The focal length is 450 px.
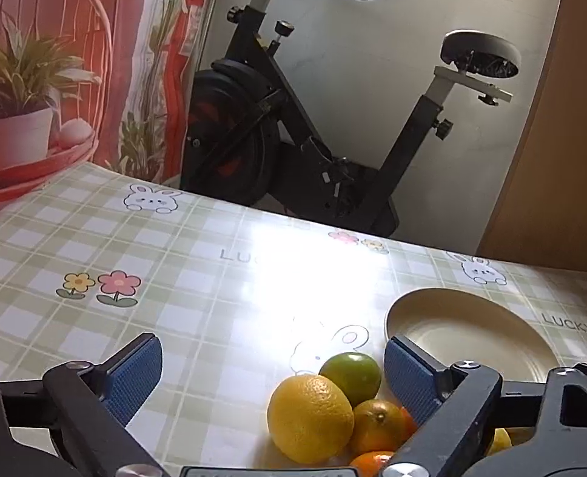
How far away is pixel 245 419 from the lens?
12.01 inches

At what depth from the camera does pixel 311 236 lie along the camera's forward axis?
575 millimetres

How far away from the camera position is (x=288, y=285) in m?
0.47

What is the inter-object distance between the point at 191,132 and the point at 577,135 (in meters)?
1.11

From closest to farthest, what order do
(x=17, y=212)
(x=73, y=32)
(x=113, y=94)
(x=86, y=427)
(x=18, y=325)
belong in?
(x=86, y=427) < (x=18, y=325) < (x=17, y=212) < (x=73, y=32) < (x=113, y=94)

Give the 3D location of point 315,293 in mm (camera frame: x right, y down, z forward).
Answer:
(23, 56, 465)

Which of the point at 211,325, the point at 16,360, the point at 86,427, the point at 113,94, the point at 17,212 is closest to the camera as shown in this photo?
the point at 86,427

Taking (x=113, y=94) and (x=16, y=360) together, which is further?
(x=113, y=94)

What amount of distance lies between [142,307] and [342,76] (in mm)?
1238

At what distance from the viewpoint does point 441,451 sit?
2.64 inches

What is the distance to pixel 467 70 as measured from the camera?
97.6 cm

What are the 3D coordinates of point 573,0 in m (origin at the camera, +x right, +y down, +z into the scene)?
(0.460, -0.381, 0.557)

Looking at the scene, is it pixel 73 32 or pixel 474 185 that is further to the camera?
pixel 474 185

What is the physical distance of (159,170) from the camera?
3.958 feet

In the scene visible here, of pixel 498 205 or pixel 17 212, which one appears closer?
pixel 17 212

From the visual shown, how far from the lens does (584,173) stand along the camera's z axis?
2.114 feet

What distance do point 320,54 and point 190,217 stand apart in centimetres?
108.4

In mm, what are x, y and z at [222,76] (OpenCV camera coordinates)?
(-208, -479, 1274)

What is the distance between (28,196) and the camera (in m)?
0.50

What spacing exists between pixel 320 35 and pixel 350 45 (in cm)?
11.3

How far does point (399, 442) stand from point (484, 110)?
1.31 metres

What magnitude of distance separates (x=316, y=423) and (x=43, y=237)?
0.35 m

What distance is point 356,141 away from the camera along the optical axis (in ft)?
4.89
